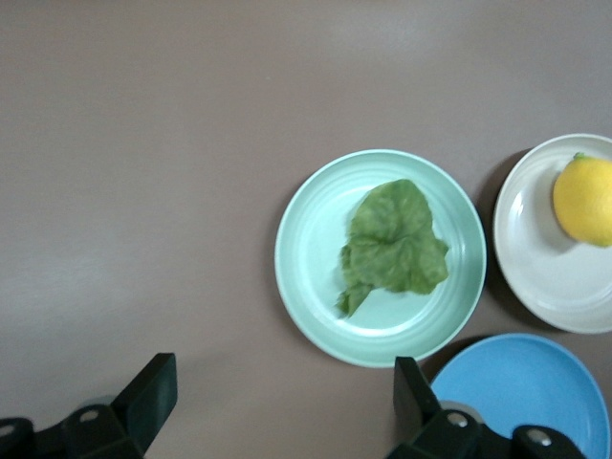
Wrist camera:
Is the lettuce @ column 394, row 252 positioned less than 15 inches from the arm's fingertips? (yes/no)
Yes.
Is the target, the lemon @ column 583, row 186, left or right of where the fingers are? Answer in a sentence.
To line up with the lemon @ column 583, row 186, the gripper must shift right.
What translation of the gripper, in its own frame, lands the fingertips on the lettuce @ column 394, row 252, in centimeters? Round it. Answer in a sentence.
The gripper should go 9 centimeters right, 3 centimeters up and 18 centimeters forward.
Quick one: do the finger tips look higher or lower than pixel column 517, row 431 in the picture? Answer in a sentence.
The finger tips are higher in the picture.
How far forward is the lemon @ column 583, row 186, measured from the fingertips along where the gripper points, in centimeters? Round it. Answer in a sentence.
The fingertips would draw level with the lemon @ column 583, row 186 after a forward move of 18 centimeters.
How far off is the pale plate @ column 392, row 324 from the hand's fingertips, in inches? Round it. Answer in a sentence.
The Euclidean distance from the gripper fingertips to the pale plate @ column 392, row 324 is 8 inches.
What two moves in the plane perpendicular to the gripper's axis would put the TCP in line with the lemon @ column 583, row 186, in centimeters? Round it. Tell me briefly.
It's 26 centimeters right and 9 centimeters up.
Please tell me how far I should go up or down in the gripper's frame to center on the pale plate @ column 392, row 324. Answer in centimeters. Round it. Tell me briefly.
The gripper should go 4 centimeters down.
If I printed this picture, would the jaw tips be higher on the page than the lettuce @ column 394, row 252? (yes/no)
No.
